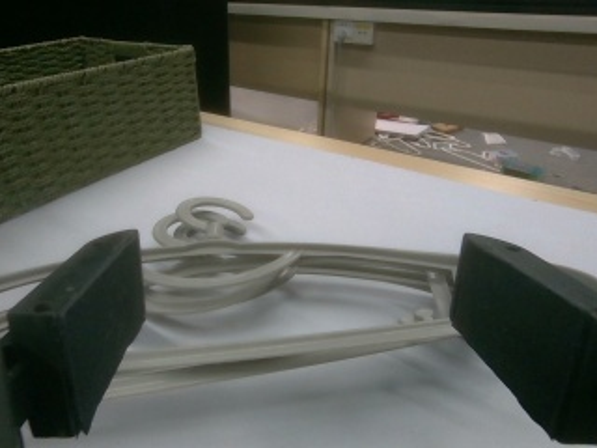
1. Taking depth into account, what's the distance between the surface at (566, 420) and the surface at (549, 96)?
66.3 inches
2. Taking depth into account, what's the distance between the surface at (284, 159) and the surface at (558, 264)?
11.7 inches
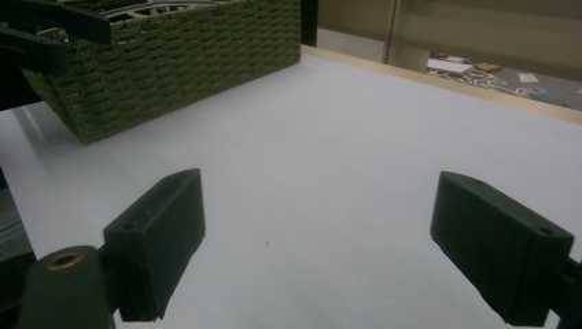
3. Taking depth into account, what's the distance between the surface at (51, 180) and the surface at (562, 54)?
70.0 inches
4. Taking depth into account, what's the distance between the surface at (460, 283) and the surface at (461, 50)?
65.3 inches
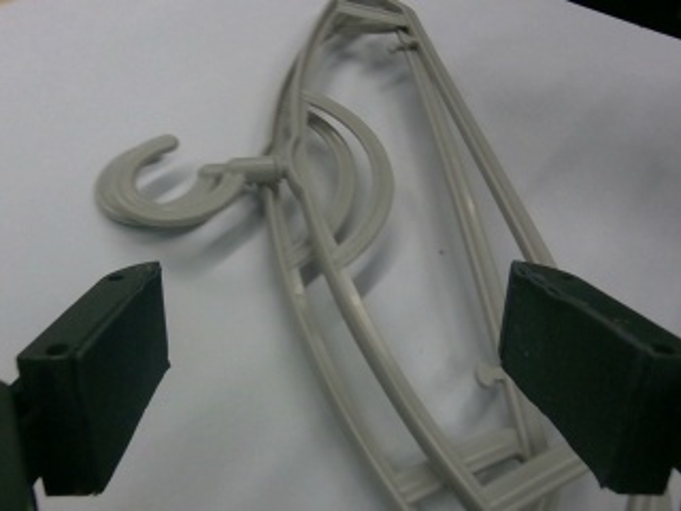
5. Taking depth into account, what's the distance between the surface at (67, 222) and the surface at (611, 184)?
12.7 inches
6. Taking depth into account, what's the distance between the surface at (128, 320) and the surface at (543, 426)?
6.7 inches
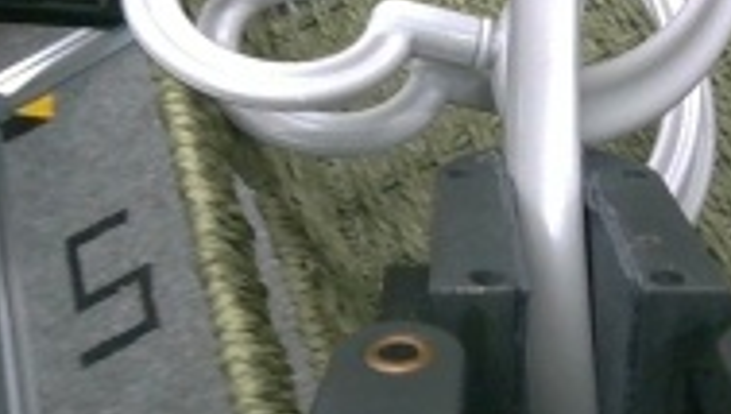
7. Taking depth into account, what's the distance between the surface at (384, 388) and the surface at (342, 288)?
6.2 inches
8. Taking depth into account, what's the distance between the surface at (334, 311) and the surface at (102, 276)?
38.5 inches
